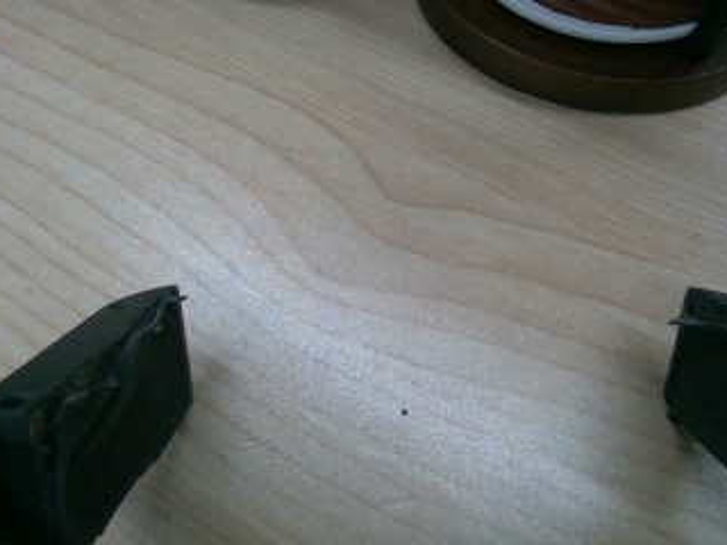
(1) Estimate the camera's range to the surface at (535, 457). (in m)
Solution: 0.089 metres
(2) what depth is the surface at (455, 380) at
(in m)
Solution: 0.096 metres
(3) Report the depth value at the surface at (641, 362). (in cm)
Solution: 9.6 centimetres
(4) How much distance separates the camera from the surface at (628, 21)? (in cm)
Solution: 11.2 centimetres
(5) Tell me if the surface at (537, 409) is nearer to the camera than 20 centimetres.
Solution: yes
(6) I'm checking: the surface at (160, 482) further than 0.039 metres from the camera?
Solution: yes
